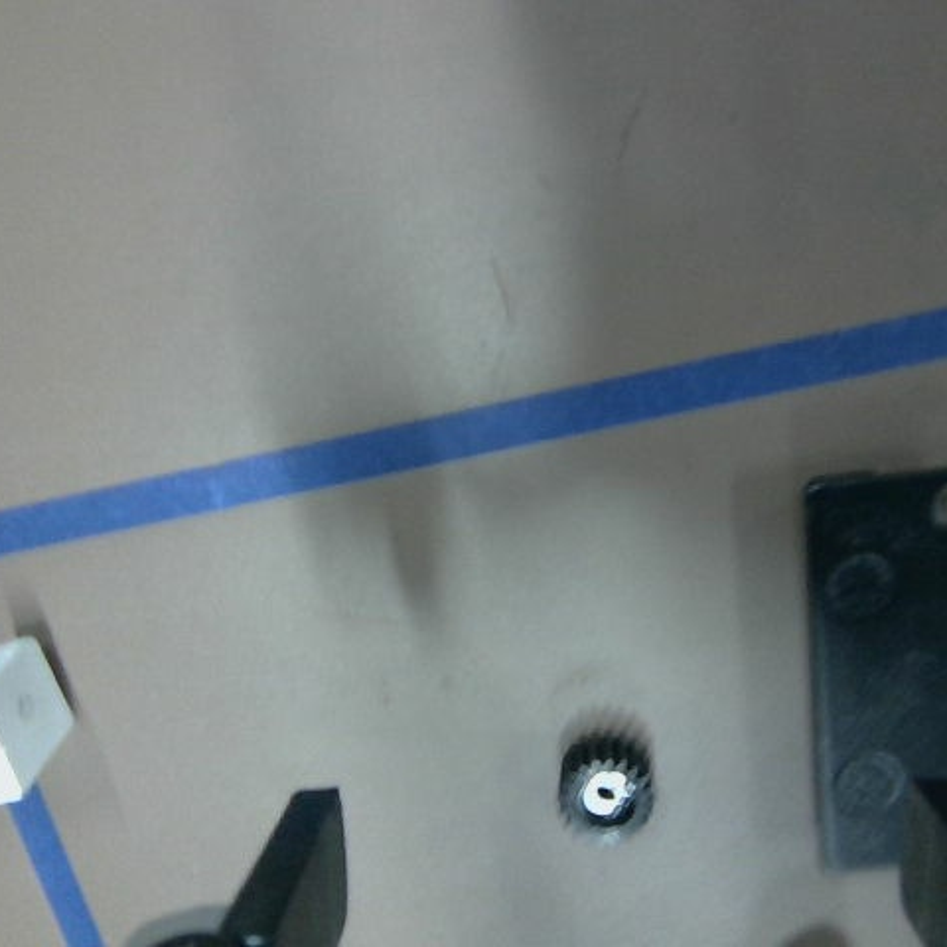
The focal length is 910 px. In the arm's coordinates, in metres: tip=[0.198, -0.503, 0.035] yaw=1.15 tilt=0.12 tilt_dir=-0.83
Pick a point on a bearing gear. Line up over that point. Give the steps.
Bearing gear: pixel (606, 792)
Where the gripper would land: (612, 687)
Gap right in the image: about -0.002 m
Gap up in the image: about -0.023 m
Image right, in the arm's axes = (cos(yaw), sin(yaw)) = (cos(1.15), sin(1.15)) = (0.408, 0.913)
Image up, in the arm's axes = (-sin(yaw), cos(yaw)) = (-0.913, 0.408)
Move = gap right * image right + gap up * image up = -0.002 * (0.408, 0.913) + (-0.023) * (-0.913, 0.408) = (0.020, -0.011) m
New position = tip + move = (0.198, -0.503) + (0.020, -0.011) = (0.218, -0.514) m
Distance to move = sqrt(0.020^2 + (-0.011)^2) = 0.023 m
Already lined up (within 0.02 m)? 0.023 >= 0.02, so no
